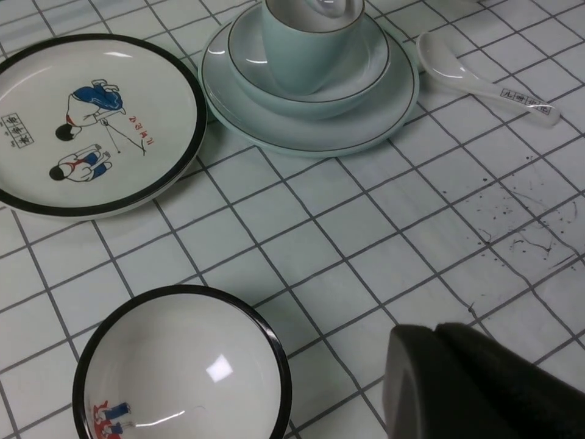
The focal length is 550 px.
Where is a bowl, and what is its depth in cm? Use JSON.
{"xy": [184, 377], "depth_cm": 33.3}
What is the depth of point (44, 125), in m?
0.446
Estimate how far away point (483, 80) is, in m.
0.478
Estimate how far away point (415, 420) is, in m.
0.094
